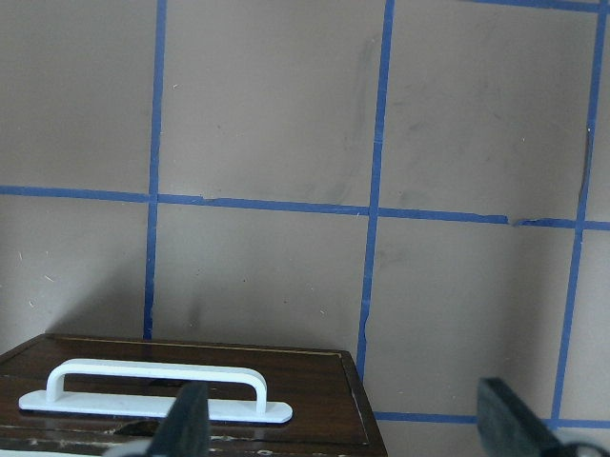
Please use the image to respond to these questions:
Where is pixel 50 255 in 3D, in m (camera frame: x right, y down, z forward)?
(-0.292, 0.034, 0.493)

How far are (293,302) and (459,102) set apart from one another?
29.5cm

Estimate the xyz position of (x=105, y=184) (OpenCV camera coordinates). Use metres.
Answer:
(-0.228, -0.046, 0.488)

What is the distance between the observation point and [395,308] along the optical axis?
51.2cm

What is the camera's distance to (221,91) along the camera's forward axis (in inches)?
19.08

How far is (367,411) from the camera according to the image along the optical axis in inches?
14.74

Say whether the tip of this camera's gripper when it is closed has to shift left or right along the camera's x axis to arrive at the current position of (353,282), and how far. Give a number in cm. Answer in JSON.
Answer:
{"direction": "right", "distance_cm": 3.8}

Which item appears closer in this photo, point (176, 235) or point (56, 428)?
point (56, 428)

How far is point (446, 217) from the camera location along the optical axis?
0.505 meters

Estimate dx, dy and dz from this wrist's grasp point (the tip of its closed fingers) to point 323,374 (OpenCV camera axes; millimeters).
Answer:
(2, 91, 288)

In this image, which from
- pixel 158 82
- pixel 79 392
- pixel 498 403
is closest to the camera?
pixel 498 403

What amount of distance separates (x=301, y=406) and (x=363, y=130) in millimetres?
294

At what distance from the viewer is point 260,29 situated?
18.92 inches

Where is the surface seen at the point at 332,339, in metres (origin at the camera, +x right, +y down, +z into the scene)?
(0.025, 0.133, 0.513)

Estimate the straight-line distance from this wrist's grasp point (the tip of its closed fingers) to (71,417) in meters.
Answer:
0.266

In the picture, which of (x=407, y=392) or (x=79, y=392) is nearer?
(x=79, y=392)

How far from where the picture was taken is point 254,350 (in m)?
0.494

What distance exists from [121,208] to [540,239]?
0.480 meters

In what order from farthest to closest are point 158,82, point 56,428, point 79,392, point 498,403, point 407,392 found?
1. point 407,392
2. point 158,82
3. point 79,392
4. point 56,428
5. point 498,403

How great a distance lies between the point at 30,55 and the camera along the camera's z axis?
0.474m

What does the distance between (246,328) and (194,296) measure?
70 millimetres

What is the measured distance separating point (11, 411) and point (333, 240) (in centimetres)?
32.9

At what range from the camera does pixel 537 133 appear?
50.1 cm

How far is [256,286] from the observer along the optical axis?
1.655ft

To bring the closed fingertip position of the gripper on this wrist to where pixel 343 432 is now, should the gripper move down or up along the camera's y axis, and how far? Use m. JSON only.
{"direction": "down", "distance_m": 0.100}

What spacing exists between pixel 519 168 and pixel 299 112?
0.849 feet

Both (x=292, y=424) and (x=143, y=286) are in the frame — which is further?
(x=143, y=286)
